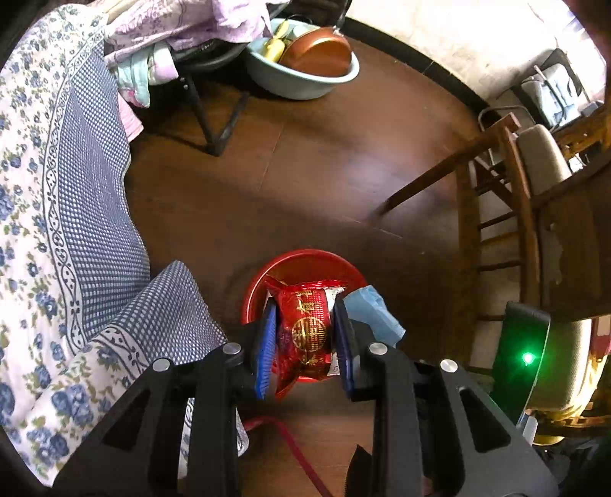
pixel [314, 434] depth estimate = 46.0 cm
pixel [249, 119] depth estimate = 60.4 cm
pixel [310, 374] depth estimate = 9.9 cm
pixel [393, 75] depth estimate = 87.6 cm
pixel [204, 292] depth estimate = 48.1 cm
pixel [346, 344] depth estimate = 7.9 cm
